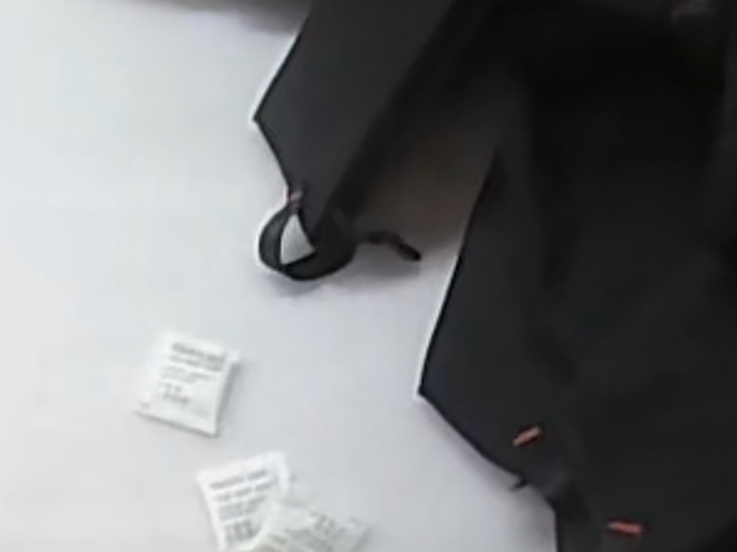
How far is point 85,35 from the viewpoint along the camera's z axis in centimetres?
70.4

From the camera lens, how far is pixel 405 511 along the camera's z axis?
604 millimetres

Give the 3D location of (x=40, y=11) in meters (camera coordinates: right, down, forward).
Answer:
(-0.168, -0.136, 0.710)

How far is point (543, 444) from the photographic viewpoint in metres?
0.590

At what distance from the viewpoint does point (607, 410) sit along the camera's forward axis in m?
0.535

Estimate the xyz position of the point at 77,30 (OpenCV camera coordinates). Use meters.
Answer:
(-0.148, -0.124, 0.705)

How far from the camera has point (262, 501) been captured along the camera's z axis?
1.966 ft

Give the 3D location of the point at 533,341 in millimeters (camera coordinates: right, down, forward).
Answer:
(69, 28, 603)

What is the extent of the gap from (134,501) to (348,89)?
0.206m

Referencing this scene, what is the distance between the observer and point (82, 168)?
676mm

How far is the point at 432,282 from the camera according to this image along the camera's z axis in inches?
25.52

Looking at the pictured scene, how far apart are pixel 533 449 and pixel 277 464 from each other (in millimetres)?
110

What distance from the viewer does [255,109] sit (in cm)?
67.8

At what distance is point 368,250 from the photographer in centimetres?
65.6
